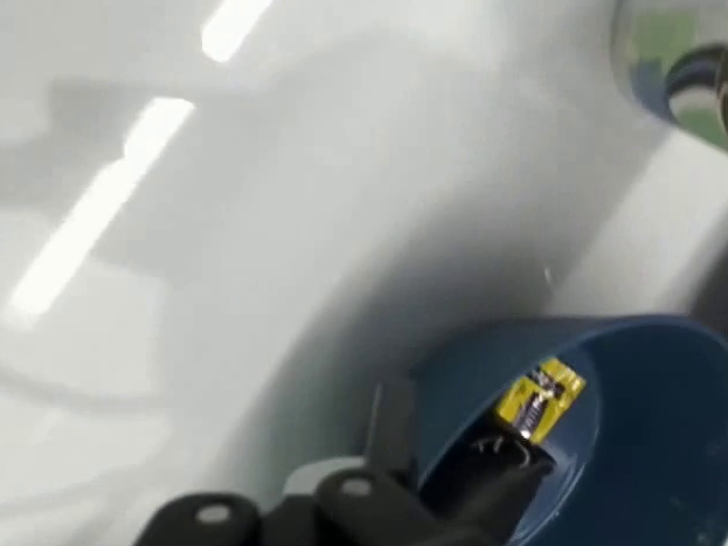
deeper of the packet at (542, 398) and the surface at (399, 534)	The packet at (542, 398)
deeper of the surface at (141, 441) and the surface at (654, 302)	The surface at (654, 302)
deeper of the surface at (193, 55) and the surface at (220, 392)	The surface at (220, 392)
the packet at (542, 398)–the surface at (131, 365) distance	148 millimeters
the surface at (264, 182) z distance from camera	266 millimeters
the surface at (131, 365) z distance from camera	267 millimeters
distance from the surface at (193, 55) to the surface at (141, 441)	121 millimeters
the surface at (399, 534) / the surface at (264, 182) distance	174 millimeters
